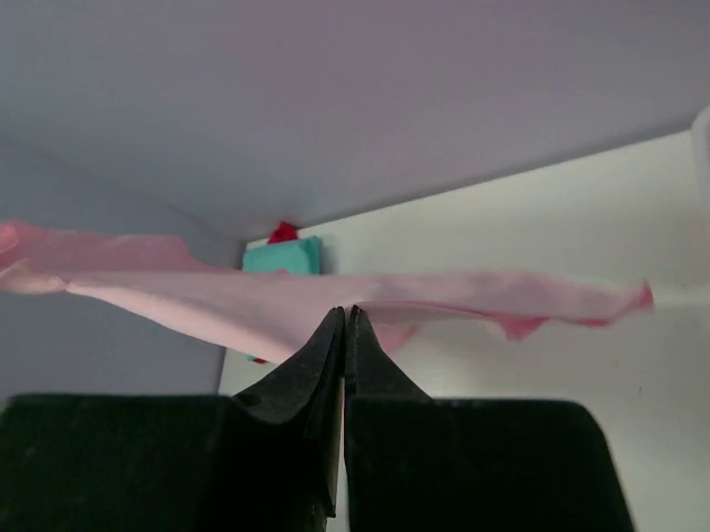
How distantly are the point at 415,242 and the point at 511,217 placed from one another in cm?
17.5

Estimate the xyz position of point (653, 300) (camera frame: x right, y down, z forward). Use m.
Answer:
(0.347, 0.044, 0.517)

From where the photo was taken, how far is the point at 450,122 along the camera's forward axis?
60.0 centimetres

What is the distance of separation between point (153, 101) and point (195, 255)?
45.8cm

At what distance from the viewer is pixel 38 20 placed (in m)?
0.498

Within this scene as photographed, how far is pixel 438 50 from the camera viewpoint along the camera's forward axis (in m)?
0.486

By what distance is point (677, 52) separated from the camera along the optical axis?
1.511 feet

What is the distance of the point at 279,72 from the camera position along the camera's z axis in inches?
21.29

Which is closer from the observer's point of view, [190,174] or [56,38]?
[56,38]

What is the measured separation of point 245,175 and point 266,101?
0.752ft

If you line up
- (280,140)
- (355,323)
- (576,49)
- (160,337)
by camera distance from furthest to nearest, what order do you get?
(160,337)
(280,140)
(576,49)
(355,323)

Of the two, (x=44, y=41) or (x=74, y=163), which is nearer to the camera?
(x=44, y=41)

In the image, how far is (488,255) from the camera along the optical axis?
2.221 feet

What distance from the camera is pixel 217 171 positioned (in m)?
0.795

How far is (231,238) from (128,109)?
1.608 feet

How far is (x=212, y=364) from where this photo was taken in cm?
100.9

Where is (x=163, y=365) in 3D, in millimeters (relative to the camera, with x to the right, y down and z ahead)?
(-424, 215, 916)
